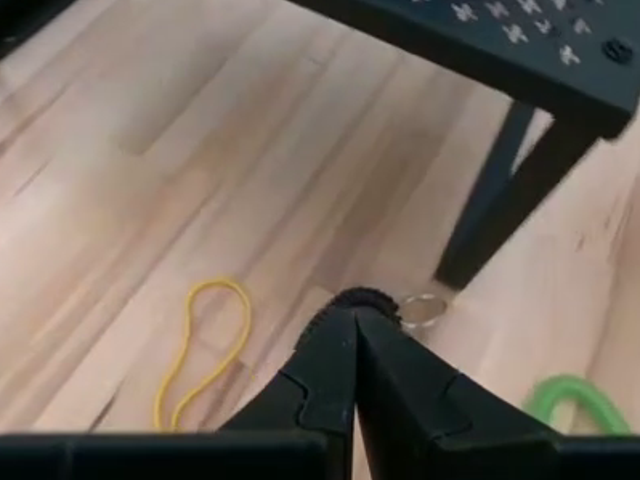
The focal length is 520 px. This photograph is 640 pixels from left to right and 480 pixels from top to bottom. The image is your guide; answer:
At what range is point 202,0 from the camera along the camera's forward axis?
1.161 ft

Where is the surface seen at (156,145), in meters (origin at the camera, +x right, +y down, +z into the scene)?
(-0.092, -0.053, 0.289)

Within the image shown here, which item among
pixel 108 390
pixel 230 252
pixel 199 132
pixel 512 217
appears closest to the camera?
pixel 512 217

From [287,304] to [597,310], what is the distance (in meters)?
0.16

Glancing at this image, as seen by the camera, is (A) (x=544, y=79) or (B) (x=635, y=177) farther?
(B) (x=635, y=177)

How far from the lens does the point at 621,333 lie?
0.26 meters

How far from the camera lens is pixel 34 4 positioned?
1.083ft

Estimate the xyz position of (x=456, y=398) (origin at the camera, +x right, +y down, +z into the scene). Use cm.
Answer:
(1.7, 2.0, 6.6)

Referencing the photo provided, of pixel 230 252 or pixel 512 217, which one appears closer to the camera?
pixel 512 217

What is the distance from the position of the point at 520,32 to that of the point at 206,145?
186mm

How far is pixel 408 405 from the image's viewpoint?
0.07 m

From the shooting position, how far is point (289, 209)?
27.8 cm

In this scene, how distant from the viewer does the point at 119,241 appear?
10.16 inches

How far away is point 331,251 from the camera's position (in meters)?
0.27

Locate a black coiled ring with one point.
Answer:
(361, 299)

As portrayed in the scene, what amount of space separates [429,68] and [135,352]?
250 mm

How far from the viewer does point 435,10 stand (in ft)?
0.51

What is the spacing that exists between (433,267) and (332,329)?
0.18 m
